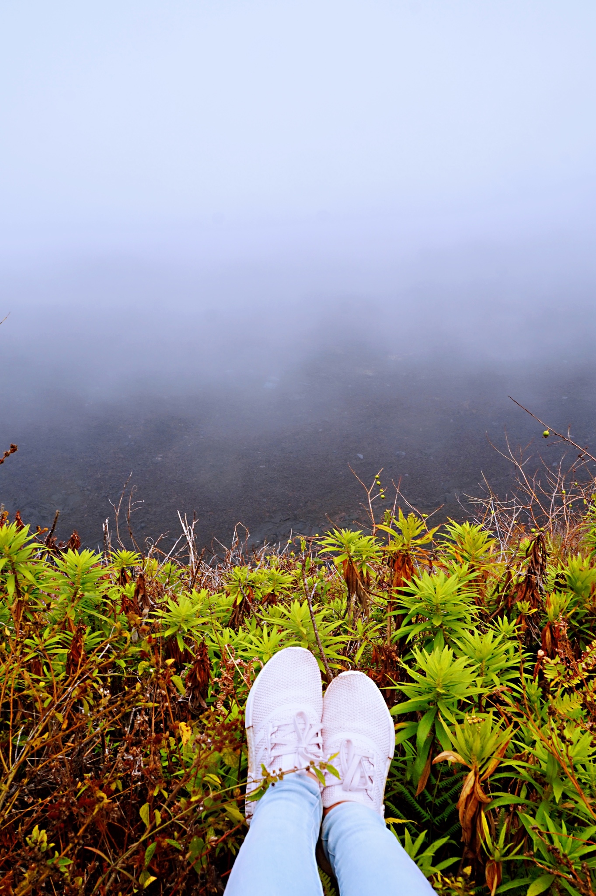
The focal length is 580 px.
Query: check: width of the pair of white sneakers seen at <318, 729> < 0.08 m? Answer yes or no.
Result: No.
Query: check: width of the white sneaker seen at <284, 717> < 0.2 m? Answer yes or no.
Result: Yes.
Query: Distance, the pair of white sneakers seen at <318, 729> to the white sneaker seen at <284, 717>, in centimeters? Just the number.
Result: 5.2
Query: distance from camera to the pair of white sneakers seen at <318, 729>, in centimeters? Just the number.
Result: 73.2
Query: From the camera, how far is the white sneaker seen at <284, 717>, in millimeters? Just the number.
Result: 717
